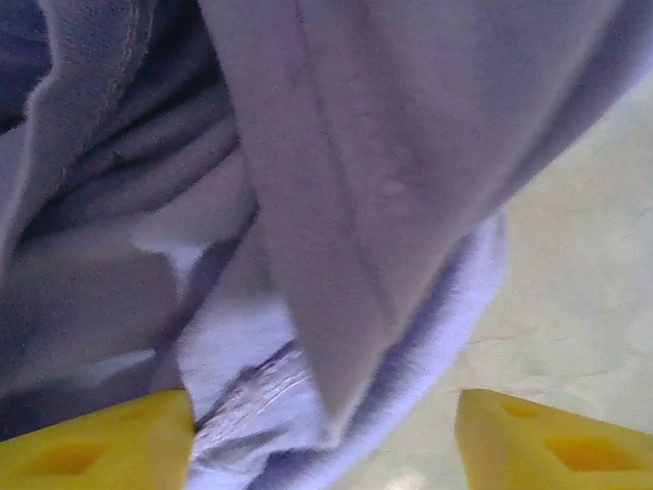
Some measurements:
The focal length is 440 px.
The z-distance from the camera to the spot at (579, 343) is 28.0 cm.
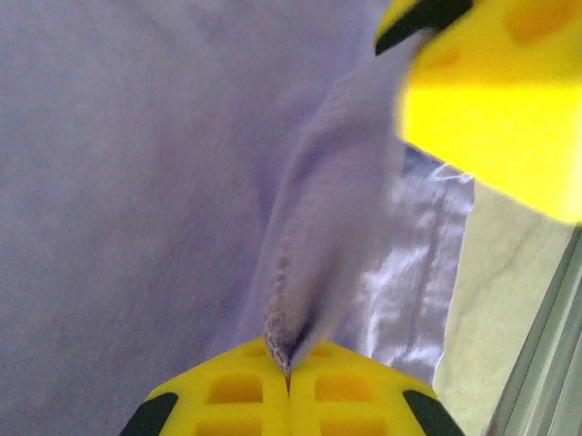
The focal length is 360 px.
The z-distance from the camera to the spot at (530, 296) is 21.1 cm.
